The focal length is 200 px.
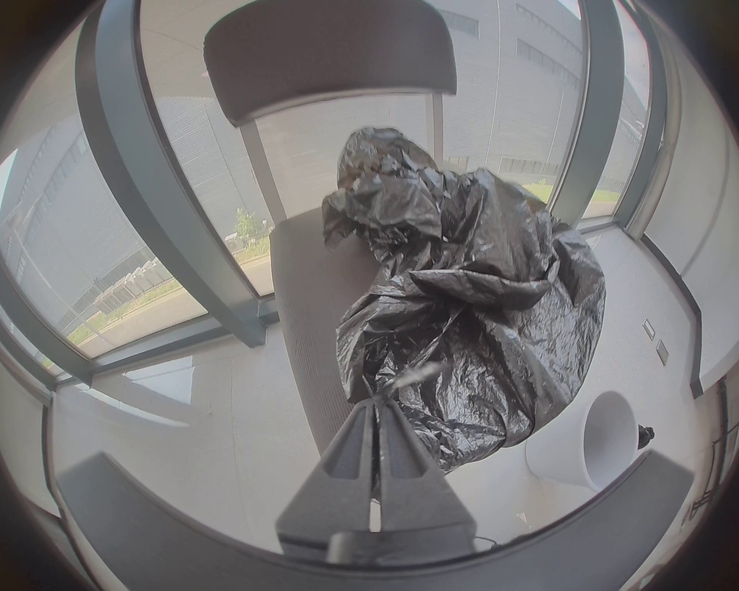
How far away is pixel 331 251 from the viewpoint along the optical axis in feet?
0.779

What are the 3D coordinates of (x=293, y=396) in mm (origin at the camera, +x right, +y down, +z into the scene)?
(-223, 298, 534)

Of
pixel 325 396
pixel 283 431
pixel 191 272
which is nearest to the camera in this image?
pixel 325 396

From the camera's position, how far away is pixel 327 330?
17.1 cm

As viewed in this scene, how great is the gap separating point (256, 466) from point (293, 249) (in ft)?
1.927

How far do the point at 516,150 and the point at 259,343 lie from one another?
1.170m

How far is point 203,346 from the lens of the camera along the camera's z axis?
25.53 inches

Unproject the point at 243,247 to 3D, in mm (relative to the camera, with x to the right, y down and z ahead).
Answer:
(-391, -152, 550)

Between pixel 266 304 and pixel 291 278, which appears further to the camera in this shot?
pixel 266 304

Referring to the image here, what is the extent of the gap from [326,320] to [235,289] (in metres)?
0.505

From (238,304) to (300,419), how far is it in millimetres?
377

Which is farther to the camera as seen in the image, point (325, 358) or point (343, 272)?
point (343, 272)

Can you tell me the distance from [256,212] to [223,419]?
25.26 inches

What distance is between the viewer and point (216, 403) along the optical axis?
1.638 ft

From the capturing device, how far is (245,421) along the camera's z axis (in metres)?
0.474

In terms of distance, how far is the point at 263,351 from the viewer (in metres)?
0.621

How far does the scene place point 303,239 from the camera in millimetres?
267

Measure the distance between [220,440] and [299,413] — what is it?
0.904 feet

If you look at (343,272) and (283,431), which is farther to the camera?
(283,431)

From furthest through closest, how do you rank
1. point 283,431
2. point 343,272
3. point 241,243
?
point 241,243, point 283,431, point 343,272

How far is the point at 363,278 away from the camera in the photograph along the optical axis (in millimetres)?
204

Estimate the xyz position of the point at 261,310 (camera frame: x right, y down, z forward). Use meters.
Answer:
(-0.390, 0.054, 0.671)

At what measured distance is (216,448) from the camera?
1.350 ft
